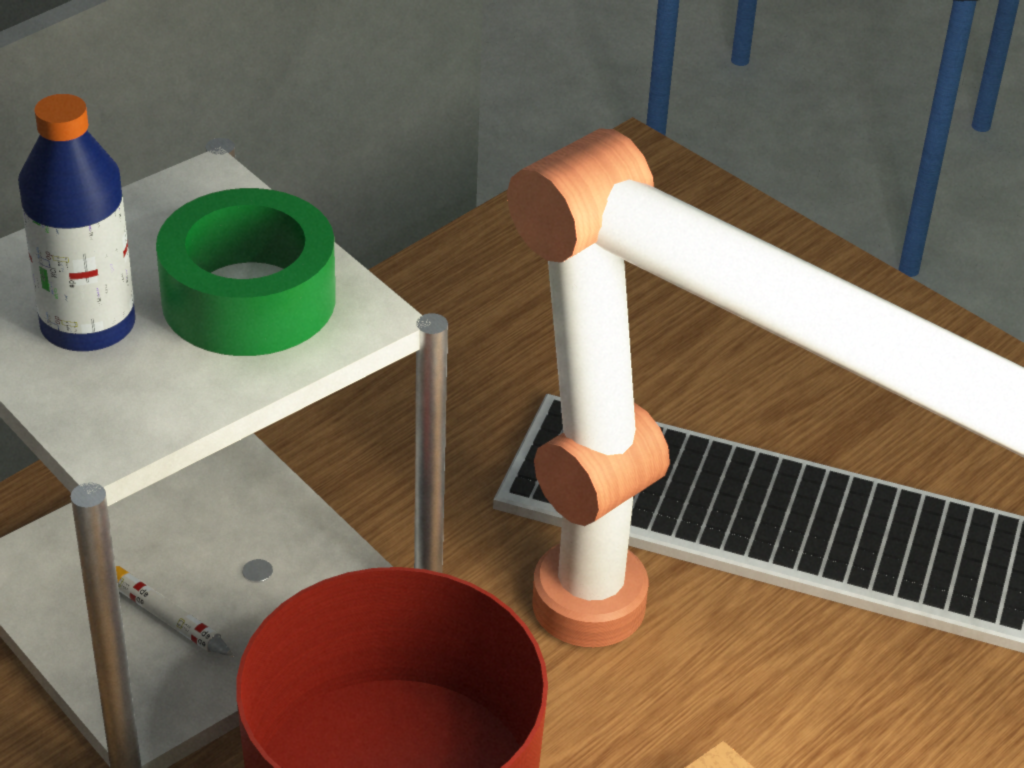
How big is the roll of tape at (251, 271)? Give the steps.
True size ~ 10.9 cm
Opposite edges: (159, 274), (334, 269)
Size in the image = sqrt((334 - 159)**2 + (274 - 269)**2) = 175 px
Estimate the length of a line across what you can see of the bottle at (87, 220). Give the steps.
True size ~ 6.0 cm
Opposite edges: (25, 228), (124, 216)
Size in the image = sqrt((124 - 25)**2 + (228 - 216)**2) = 100 px
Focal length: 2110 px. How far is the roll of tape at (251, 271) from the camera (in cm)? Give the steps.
Distance from the camera = focal length * true size / size in the image = 2110 * 10.9 / 175 = 131.4 cm
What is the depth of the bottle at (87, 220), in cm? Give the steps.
Distance from the camera = focal length * true size / size in the image = 2110 * 6.0 / 100 = 126.6 cm
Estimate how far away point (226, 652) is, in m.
1.49
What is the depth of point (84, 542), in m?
1.25
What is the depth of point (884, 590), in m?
1.57
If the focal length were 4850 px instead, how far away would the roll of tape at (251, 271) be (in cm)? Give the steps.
Distance from the camera = focal length * true size / size in the image = 4850 * 10.9 / 175 = 302.1 cm
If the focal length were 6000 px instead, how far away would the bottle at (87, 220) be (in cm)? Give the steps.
Distance from the camera = focal length * true size / size in the image = 6000 * 6.0 / 100 = 360.0 cm
